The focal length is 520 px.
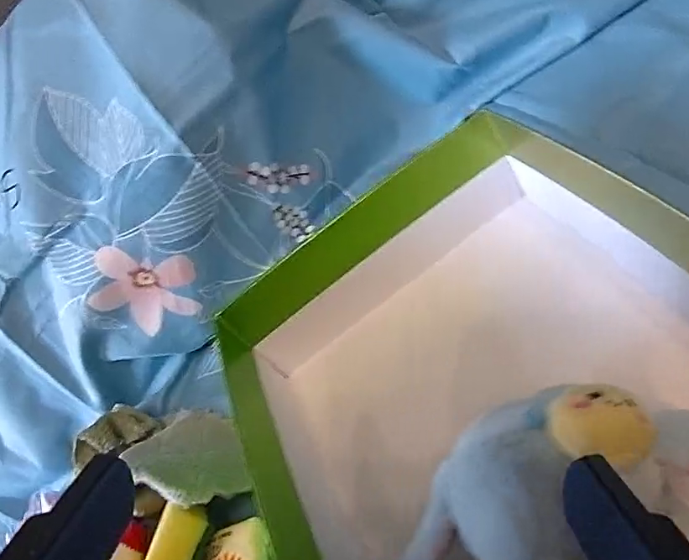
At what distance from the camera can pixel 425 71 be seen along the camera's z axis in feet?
1.297

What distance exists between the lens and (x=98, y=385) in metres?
0.421

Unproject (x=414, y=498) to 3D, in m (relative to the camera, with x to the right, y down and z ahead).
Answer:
(0.034, 0.104, 0.230)

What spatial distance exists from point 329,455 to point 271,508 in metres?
0.085

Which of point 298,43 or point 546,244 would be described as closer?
point 546,244

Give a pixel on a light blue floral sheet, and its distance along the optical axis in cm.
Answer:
[351, 40], 38.4 cm

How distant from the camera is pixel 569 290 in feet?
0.831

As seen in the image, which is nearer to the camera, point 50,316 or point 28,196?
point 28,196

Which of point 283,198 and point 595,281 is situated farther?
point 283,198

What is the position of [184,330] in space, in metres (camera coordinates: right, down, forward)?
(-0.135, 0.041, 0.418)

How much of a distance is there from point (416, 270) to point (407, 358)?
59 millimetres

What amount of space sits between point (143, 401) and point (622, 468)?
0.429 meters

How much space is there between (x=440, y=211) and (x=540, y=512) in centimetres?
21.6

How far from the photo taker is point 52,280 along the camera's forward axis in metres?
0.381

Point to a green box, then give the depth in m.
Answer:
(267, 436), 0.235 m

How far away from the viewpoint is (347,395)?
294 millimetres

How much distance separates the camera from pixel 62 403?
1.419 feet

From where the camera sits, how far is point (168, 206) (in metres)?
0.363

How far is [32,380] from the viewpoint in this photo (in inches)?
16.28
